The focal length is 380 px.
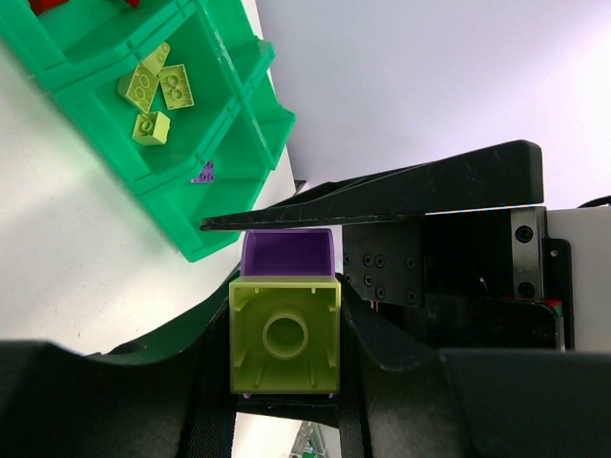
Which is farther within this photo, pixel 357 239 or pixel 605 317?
pixel 357 239

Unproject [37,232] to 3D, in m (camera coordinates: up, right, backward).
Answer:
(-0.001, -0.235, -0.325)

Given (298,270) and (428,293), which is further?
(428,293)

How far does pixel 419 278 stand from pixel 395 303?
0.019 m

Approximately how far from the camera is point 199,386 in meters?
0.078

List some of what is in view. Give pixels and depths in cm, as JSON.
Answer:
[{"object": "yellow-green lego", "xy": [284, 336], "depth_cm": 11.1}, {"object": "purple lego", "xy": [286, 252], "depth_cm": 12.8}]

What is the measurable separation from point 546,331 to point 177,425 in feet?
0.383

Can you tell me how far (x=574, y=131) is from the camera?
0.645 m

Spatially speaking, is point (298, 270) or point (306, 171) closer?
point (298, 270)

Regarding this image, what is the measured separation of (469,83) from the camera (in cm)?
65.4

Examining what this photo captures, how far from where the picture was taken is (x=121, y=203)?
1.337ft

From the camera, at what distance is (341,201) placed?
0.136 m

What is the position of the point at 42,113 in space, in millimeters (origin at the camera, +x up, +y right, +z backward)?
(105, -232, -327)

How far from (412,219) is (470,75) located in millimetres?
607

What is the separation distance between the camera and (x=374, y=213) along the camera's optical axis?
0.441ft

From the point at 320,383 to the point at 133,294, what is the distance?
375 mm

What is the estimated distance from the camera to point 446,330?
0.491 feet

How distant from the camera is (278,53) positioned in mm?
724
